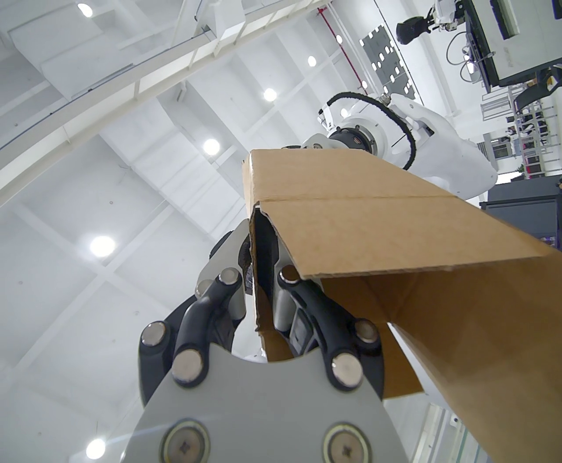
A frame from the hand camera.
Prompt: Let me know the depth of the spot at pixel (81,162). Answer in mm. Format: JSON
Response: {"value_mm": 2688}

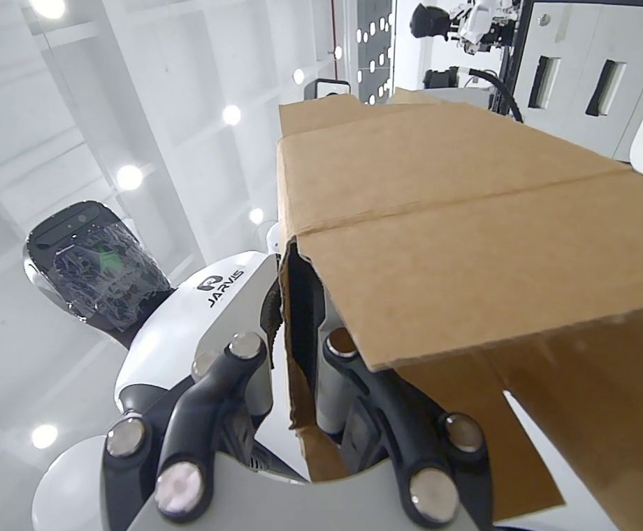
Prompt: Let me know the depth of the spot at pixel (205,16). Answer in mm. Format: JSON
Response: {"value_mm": 4134}

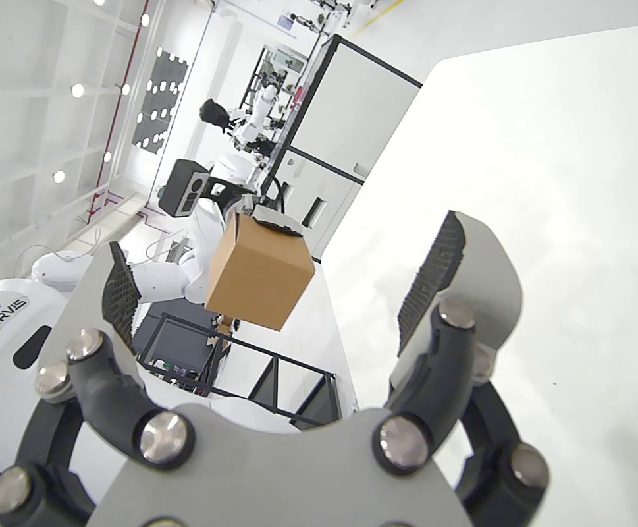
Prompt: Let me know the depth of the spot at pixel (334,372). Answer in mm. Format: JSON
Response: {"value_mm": 2075}

